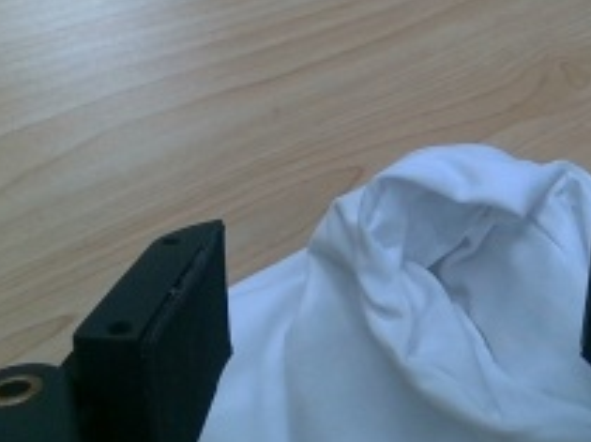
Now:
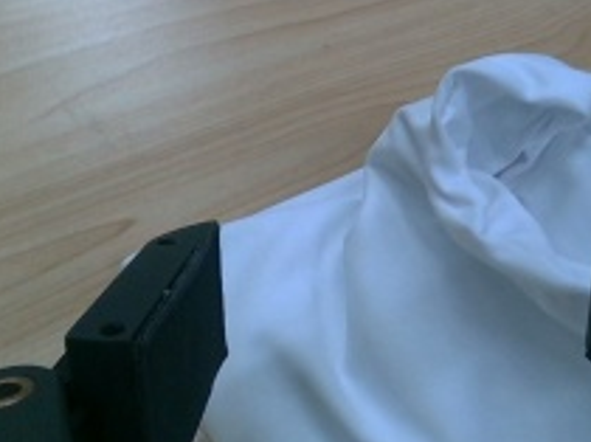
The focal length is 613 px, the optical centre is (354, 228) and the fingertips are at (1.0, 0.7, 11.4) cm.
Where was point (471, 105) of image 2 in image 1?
[403, 203]
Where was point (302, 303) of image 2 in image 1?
[242, 406]
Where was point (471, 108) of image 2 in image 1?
[403, 205]
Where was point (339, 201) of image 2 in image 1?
[283, 286]
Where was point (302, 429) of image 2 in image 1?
out of view
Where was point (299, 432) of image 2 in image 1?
out of view
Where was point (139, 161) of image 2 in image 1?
[80, 250]
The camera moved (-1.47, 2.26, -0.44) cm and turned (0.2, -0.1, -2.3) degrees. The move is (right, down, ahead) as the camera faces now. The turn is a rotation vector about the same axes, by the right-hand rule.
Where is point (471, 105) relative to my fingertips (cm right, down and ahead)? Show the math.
Match in image 1: (403, 203)
Lens distortion: small
Corrected for the turn = (403, 203) rotated by (-0.2, 0.1, 2.3) degrees = (405, 207)
Parallax in y = 207 - 105 = 102 px
Pixels from centre = 207 - 228 = -21 px
Depth = (focal length * move down - pixels from centre * move ahead) / parallax = (613 * 2.26 - (-21) * (-0.44)) / 102 = (1385.38 - 9.24) / 102 = 1376.14 / 102 = 13.5 cm
Right of the camera = (x - centre x) * depth / focal length = (471 - 354) * 13.5 / 613 = 2.6 cm
Down from the camera = (y - centre y) * depth / focal length = (105 - 228) * 13.5 / 613 = -2.7 cm
From the fingertips = (right, down, depth) - fingertips = (2.6, -2.7, 13.5) - (1.0, 0.7, 11.4) = (1.6, -3.4, 2.1) cm
Between the fingers? no
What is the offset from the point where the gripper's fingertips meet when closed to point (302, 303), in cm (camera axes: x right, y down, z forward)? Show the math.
Match in image 1: (242, 406)
Lens distortion: small
Corrected for the turn = (242, 406) rotated by (-0.2, 0.1, 2.3) degrees = (236, 404)
Parallax in y = 404 - 303 = 101 px
Pixels from centre = 404 - 228 = 176 px
Depth = (focal length * move down - pixels from centre * move ahead) / parallax = (613 * 2.26 - 176 * (-0.44)) / 101 = (1385.38 - (-77.44)) / 101 = 1462.82 / 101 = 14.5 cm
Right of the camera = (x - centre x) * depth / focal length = (302 - 354) * 14.5 / 613 = -1.2 cm
Down from the camera = (y - centre y) * depth / focal length = (303 - 228) * 14.5 / 613 = 1.8 cm
From the fingertips = (right, down, depth) - fingertips = (-1.2, 1.8, 14.5) - (1.0, 0.7, 11.4) = (-2.2, 1.1, 3.1) cm
Between the fingers? no
